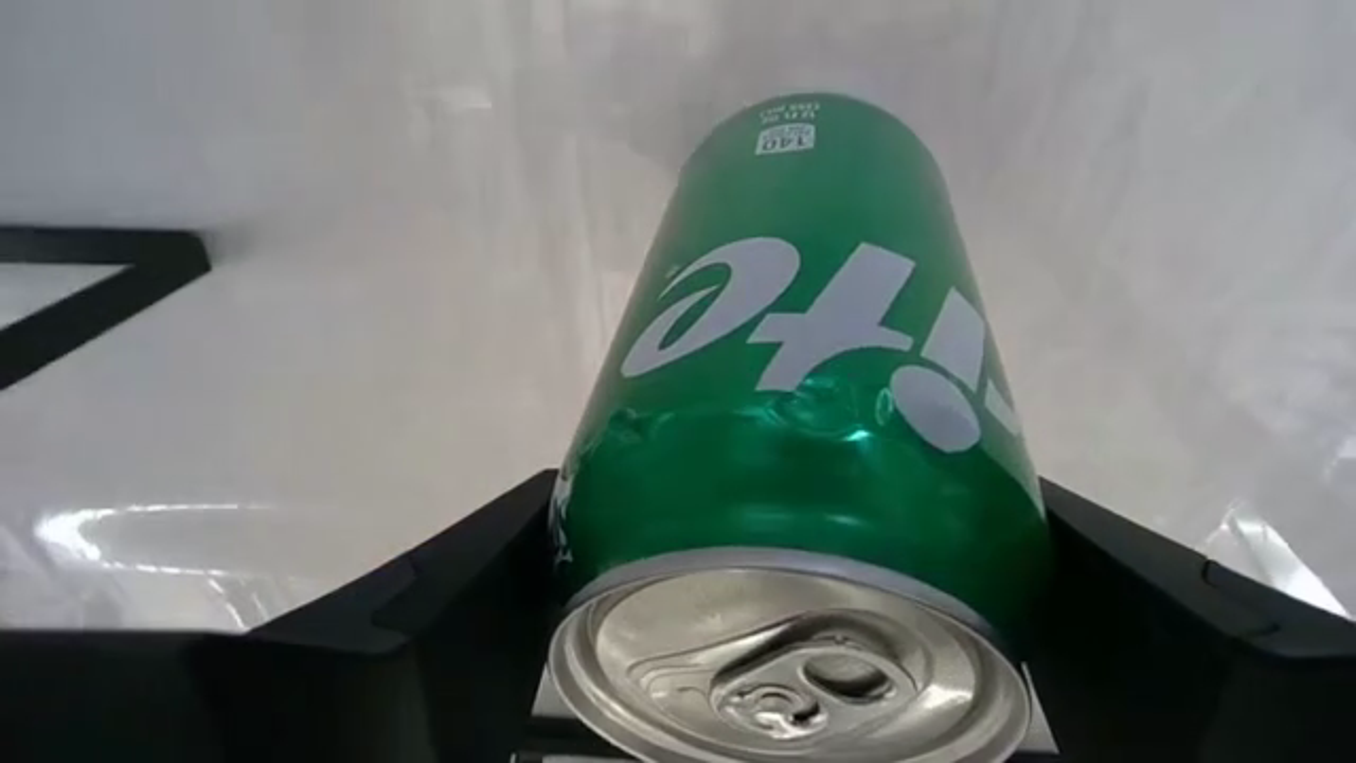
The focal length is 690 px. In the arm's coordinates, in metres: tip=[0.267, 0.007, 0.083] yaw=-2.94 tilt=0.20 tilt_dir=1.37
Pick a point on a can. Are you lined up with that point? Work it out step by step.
Can: pixel (797, 516)
Where the gripper would land: (747, 508)
Gap right in the picture ≈ 0.004 m
Gap up in the picture ≈ 0.028 m
Picture right, in the arm's axes = (cos(yaw), sin(yaw)) = (cos(-2.94), sin(-2.94)) = (-0.980, -0.200)
Picture up, in the arm's axes = (-sin(yaw), cos(yaw)) = (0.200, -0.980)
Move = gap right × picture right + gap up × picture up = 0.004 × (-0.980, -0.200) + 0.028 × (0.200, -0.980) = (0.002, -0.028) m
Goal = tip + move = (0.267, 0.007) + (0.002, -0.028) = (0.269, -0.021) m
Length of the move = √(0.002² + (-0.028)²) = 0.028 m
Lined up (within 0.02 m)? 0.028 ≥ 0.02, so no
